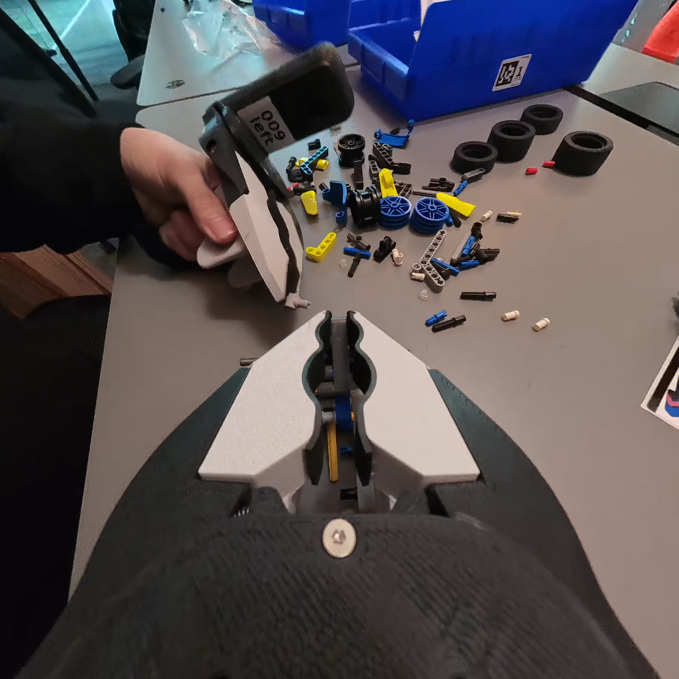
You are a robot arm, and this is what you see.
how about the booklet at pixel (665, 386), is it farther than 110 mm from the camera Yes.
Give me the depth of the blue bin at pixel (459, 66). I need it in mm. Around 325 mm.
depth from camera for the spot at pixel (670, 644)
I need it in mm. Around 117 mm.
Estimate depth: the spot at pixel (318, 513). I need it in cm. Around 15.0 cm.
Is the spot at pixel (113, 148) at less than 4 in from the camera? No.
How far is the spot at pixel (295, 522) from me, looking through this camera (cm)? Around 5.2 cm.
